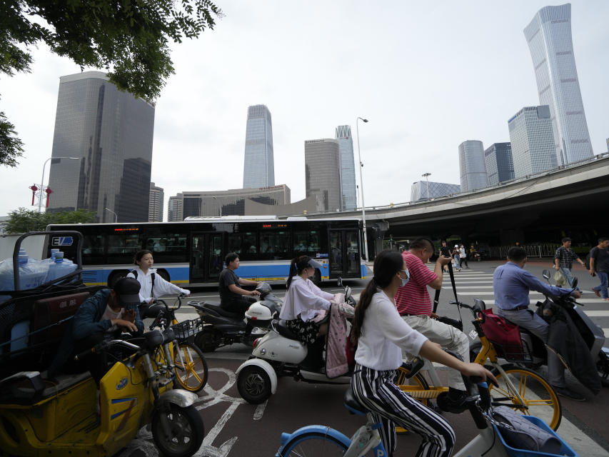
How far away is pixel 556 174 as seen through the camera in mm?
19908

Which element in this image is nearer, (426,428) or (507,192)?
(426,428)

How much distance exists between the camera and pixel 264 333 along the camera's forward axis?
441 centimetres

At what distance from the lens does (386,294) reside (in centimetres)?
193

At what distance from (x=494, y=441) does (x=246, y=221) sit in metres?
11.9

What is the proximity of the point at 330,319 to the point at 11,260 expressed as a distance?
3.67 meters

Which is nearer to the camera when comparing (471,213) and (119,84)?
(119,84)

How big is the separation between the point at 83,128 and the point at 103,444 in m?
77.2

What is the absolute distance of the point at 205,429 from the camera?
314 centimetres

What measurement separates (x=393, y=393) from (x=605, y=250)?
953 centimetres

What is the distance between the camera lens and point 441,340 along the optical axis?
3.02m

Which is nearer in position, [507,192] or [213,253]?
[213,253]

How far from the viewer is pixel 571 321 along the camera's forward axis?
10.2ft

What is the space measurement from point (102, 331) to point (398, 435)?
2926 mm

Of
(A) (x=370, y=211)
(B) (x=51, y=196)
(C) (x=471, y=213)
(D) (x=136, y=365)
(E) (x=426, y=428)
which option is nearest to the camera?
(E) (x=426, y=428)

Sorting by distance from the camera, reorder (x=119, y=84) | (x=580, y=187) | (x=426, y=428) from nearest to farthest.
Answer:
1. (x=426, y=428)
2. (x=119, y=84)
3. (x=580, y=187)

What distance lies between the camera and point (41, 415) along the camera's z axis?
8.42ft

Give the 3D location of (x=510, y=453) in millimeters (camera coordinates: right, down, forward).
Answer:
(1092, 1194, 1516)

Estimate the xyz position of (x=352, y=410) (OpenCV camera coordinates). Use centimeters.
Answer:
(31, 115, 186)

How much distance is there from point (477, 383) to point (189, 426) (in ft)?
7.69

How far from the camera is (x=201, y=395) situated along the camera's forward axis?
391 cm

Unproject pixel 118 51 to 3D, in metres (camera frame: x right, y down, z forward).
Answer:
(-2.86, -2.72, 4.75)

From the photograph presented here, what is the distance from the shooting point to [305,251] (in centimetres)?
1258
